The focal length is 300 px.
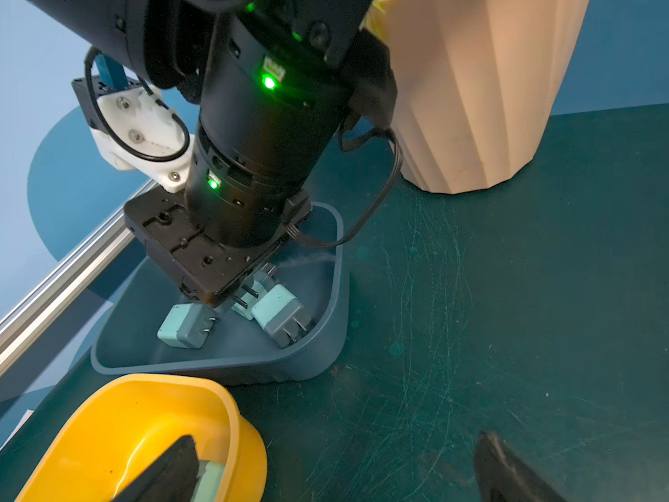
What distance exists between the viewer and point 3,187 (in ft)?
1.06

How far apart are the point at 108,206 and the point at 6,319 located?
159 mm

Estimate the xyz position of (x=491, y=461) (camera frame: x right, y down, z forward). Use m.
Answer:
(0.042, 0.052, 0.078)

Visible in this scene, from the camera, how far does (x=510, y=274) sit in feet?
0.81

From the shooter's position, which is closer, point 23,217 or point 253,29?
point 253,29

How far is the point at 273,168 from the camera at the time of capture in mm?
140

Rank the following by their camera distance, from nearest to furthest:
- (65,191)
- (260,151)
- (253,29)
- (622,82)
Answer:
1. (253,29)
2. (260,151)
3. (622,82)
4. (65,191)

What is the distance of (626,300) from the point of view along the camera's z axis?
20.6 cm

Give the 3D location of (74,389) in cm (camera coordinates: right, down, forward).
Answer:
(-28.5, 14.2, 32.5)

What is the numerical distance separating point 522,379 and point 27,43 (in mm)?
551

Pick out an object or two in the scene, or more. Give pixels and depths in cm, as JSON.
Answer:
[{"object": "yellow bin", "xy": [133, 394], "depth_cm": 22.7}, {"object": "ribbed beige pot", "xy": [468, 92], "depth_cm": 23.5}]

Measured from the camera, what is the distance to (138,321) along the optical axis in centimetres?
30.7

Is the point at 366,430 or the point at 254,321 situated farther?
the point at 254,321

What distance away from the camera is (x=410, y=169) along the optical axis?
0.32 m

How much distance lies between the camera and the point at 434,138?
0.27 meters

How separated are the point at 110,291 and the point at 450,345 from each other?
1.407 feet

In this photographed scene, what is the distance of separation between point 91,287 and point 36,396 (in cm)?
12.7

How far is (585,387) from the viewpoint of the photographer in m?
0.18
